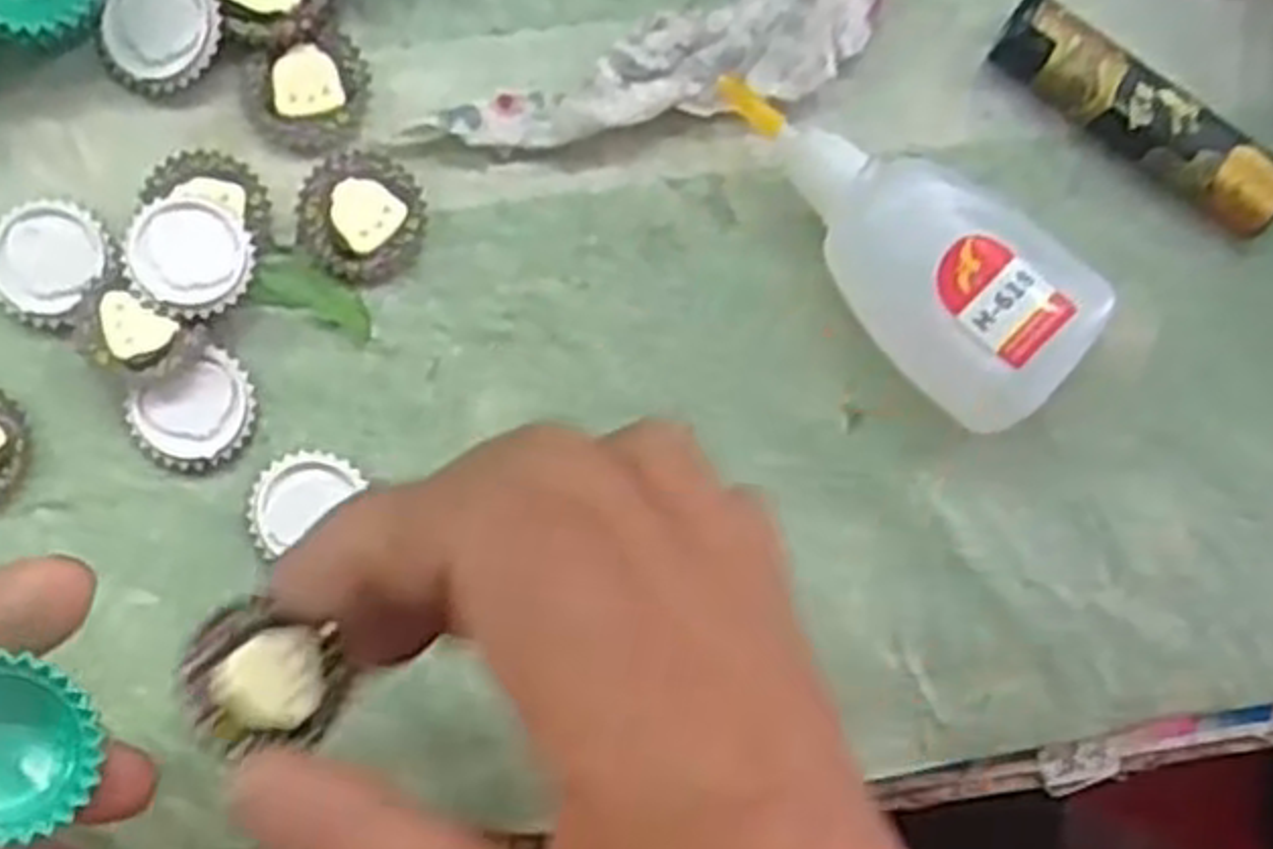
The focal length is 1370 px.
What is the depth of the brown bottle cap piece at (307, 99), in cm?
30.9
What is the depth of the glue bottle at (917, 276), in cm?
31.2
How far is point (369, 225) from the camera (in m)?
0.310
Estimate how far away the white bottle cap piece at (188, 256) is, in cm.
29.9
